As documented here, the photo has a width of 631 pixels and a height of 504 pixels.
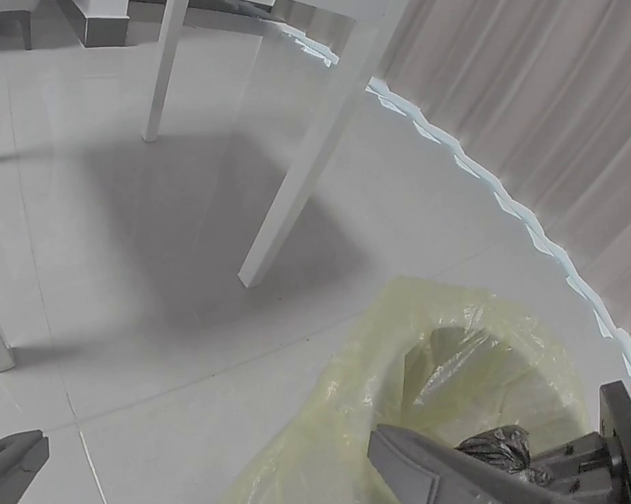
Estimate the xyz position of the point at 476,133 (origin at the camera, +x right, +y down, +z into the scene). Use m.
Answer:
(0.655, -0.455, 1.383)

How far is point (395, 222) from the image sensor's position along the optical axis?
81.0 centimetres

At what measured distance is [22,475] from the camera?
0.058m

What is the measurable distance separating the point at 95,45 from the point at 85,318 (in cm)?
94.6

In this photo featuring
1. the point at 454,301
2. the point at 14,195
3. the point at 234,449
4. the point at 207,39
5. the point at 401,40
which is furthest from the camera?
the point at 401,40

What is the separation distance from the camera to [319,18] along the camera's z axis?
5.603 feet

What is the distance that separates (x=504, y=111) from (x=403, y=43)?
53.3 centimetres

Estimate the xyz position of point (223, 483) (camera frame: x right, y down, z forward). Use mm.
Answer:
(-78, 235, 307)

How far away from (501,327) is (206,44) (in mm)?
1359

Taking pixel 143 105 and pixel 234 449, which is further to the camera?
pixel 143 105

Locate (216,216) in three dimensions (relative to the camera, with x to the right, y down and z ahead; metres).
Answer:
(-0.158, -0.058, 0.556)

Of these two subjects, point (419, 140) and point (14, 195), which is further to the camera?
point (419, 140)

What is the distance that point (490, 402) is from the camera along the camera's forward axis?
0.277 m

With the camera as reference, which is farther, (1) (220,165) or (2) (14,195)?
(1) (220,165)

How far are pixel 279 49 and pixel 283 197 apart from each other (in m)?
1.421

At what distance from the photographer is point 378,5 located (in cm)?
25.3

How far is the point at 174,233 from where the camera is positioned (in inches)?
19.25

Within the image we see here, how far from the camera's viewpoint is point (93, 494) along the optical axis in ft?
0.770

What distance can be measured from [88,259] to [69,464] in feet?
0.843

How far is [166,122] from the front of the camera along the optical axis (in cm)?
69.0

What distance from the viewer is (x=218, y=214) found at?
561mm

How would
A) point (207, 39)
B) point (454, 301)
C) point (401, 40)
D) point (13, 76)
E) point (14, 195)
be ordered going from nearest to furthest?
point (454, 301) → point (14, 195) → point (13, 76) → point (207, 39) → point (401, 40)

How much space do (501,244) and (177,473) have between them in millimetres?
1043
